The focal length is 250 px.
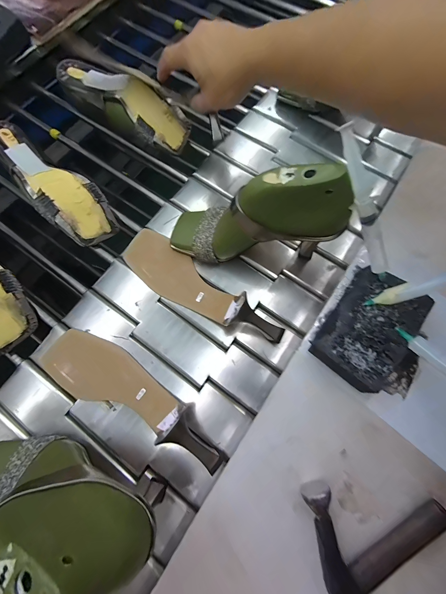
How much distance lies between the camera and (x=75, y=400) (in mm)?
340

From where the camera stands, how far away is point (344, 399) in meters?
0.286

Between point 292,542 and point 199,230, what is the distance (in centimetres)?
37.9

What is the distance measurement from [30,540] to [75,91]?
0.596m

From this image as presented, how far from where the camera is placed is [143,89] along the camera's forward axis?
1.340ft

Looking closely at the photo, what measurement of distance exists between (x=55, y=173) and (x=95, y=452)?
15.16 inches

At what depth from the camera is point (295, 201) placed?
0.871 ft

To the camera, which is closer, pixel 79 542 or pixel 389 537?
pixel 79 542

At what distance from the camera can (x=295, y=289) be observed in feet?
1.247

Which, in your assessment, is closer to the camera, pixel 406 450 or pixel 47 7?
pixel 406 450

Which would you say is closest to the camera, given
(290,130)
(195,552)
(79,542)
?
(79,542)

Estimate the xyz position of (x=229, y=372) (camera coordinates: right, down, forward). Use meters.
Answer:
(0.008, 0.104, 0.347)

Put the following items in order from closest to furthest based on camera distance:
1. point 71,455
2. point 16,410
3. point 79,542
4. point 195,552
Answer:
point 79,542
point 195,552
point 71,455
point 16,410

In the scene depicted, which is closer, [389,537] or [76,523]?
[76,523]

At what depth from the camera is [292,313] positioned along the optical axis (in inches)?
14.51

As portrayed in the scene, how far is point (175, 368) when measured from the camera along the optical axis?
0.349 m

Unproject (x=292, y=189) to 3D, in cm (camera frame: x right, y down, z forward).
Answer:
(7.0, -10.9, 25.6)

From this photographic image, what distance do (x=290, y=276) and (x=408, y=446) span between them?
245 mm

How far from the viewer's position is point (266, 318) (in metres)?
0.371

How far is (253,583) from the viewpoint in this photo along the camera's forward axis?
0.248 meters

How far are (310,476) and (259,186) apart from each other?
1.010ft

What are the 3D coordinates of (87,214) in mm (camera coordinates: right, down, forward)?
(-205, -125, 381)

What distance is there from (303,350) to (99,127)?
542 millimetres
